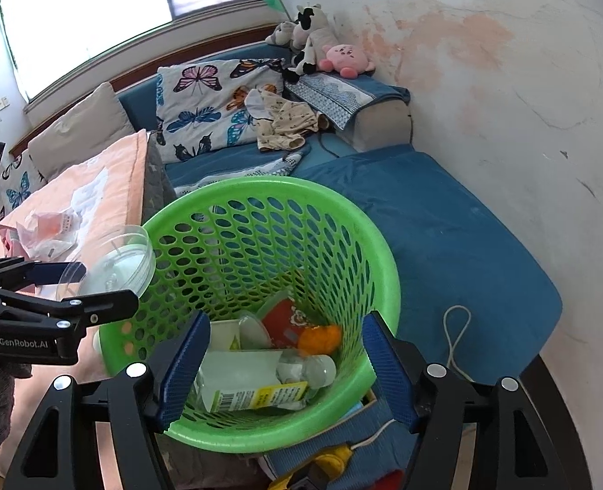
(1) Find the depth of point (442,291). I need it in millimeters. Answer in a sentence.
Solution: The camera is 496 mm from point (442,291).
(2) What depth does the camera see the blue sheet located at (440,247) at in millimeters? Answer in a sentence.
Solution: Its depth is about 571 mm.
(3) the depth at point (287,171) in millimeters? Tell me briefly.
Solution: Approximately 813 mm.
